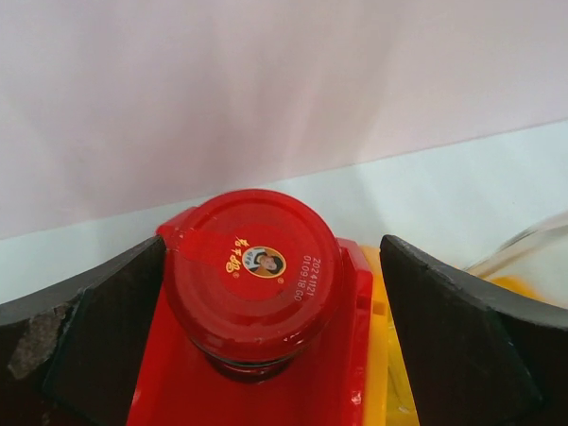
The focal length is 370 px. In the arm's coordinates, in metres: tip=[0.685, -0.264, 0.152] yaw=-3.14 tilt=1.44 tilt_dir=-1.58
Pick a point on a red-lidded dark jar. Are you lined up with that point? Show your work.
Red-lidded dark jar: pixel (249, 275)
Where the gripper would land if lowered straight down: (271, 246)
Offset right in the picture ~ -0.009 m
Offset up in the picture ~ -0.018 m
Picture right, in the arm's axes = (cos(yaw), sin(yaw)) = (cos(-3.14), sin(-3.14)) = (-1.000, -0.002)
Picture up, in the arm's axes = (-sin(yaw), cos(yaw)) = (0.002, -1.000)
Move = offset right * picture right + offset up * picture up = -0.009 * (-1.000, -0.002) + (-0.018) * (0.002, -1.000) = (0.009, 0.018) m
New position = tip + move = (0.685, -0.264) + (0.009, 0.018) = (0.694, -0.246) m
Distance to move = sqrt(0.009**2 + 0.018**2) = 0.02012 m
Lined up (within 0.02 m)? 0.02012 >= 0.02, so no
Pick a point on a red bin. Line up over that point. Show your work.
Red bin: pixel (353, 350)
Where the gripper would land if lowered straight down: (271, 246)
Offset right in the picture ~ 0.044 m
Offset up in the picture ~ -0.030 m
Picture right, in the arm's axes = (cos(yaw), sin(yaw)) = (cos(-3.14), sin(-3.14)) = (-1.000, -0.002)
Picture up, in the arm's axes = (-sin(yaw), cos(yaw)) = (0.002, -1.000)
Move = offset right * picture right + offset up * picture up = 0.044 * (-1.000, -0.002) + (-0.030) * (0.002, -1.000) = (-0.044, 0.030) m
New position = tip + move = (0.685, -0.264) + (-0.044, 0.030) = (0.641, -0.234) m
Distance to move = sqrt((-0.044)**2 + 0.030**2) = 0.053 m
Lined up before moving (within 0.02 m)? 0.053 >= 0.02, so no
